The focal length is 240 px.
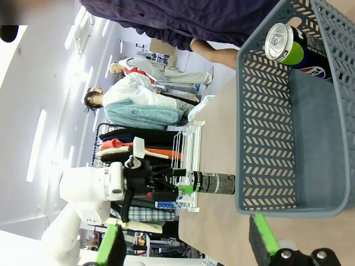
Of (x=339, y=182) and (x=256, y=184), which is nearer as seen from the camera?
(x=339, y=182)

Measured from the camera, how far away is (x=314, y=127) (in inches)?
15.34

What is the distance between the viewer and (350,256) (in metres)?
0.248

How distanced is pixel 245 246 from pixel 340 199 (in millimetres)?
321

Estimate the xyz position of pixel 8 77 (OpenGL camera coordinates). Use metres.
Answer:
(-2.177, 0.724, -2.505)

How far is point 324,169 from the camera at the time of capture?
0.350 meters

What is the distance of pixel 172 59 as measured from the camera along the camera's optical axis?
18.570ft

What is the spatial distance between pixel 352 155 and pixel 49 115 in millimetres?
4253

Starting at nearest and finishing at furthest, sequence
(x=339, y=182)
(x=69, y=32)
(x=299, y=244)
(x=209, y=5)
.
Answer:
(x=339, y=182), (x=299, y=244), (x=209, y=5), (x=69, y=32)

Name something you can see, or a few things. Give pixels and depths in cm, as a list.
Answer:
- Pepsi can (292, 50): 29.4 cm
- grey basket (311, 110): 40.4 cm

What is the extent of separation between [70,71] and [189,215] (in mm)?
4062

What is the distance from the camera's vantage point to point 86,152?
5.231 meters

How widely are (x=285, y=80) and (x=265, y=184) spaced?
229 millimetres

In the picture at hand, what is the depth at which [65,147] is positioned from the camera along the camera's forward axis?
431.6cm

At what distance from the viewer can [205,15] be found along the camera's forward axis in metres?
0.657

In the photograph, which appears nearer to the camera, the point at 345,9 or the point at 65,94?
the point at 345,9

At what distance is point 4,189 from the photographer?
2.628 metres

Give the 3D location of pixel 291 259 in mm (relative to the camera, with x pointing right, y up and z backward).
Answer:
(48, -54, -85)
